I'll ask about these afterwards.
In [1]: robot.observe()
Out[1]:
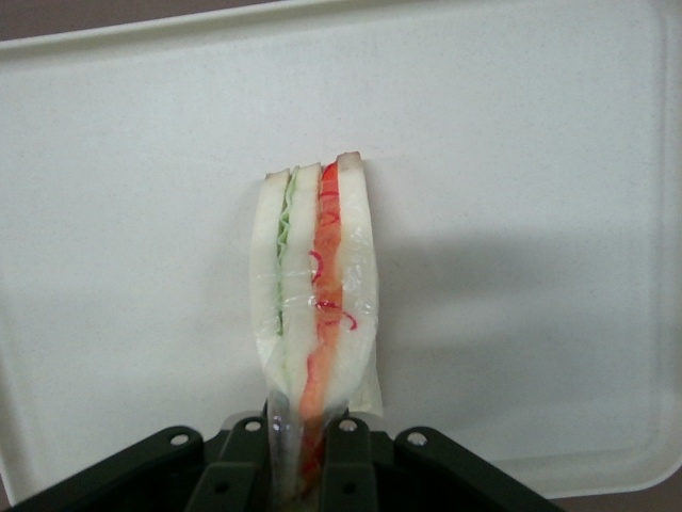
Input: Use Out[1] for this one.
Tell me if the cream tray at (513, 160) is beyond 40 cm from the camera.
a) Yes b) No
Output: b) No
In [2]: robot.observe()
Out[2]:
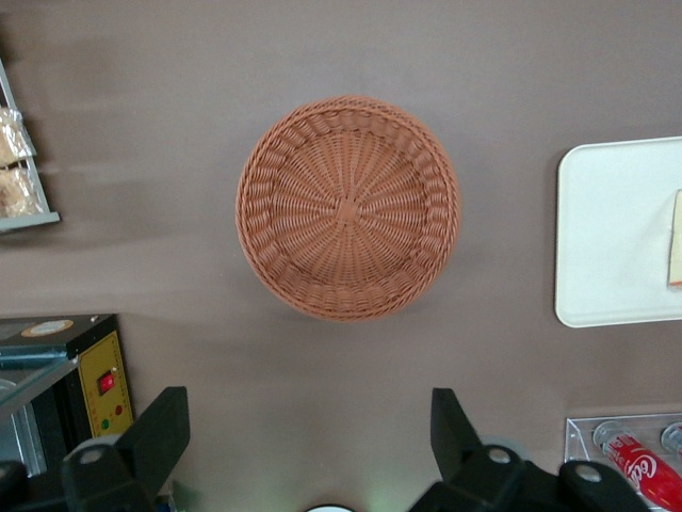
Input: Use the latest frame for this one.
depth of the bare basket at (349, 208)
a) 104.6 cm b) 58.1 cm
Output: b) 58.1 cm
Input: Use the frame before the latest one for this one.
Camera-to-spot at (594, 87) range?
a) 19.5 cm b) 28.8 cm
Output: a) 19.5 cm
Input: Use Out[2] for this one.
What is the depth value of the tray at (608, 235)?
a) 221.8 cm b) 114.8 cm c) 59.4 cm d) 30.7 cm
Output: c) 59.4 cm
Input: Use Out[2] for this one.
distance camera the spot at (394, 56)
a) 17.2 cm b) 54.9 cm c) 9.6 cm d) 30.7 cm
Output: b) 54.9 cm
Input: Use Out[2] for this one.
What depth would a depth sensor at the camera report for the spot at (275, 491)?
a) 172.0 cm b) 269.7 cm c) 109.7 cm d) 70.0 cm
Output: d) 70.0 cm
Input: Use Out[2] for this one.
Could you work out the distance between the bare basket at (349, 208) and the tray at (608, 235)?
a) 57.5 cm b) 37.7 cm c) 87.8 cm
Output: b) 37.7 cm
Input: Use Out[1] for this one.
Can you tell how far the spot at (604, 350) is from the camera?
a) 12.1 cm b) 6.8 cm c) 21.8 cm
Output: c) 21.8 cm
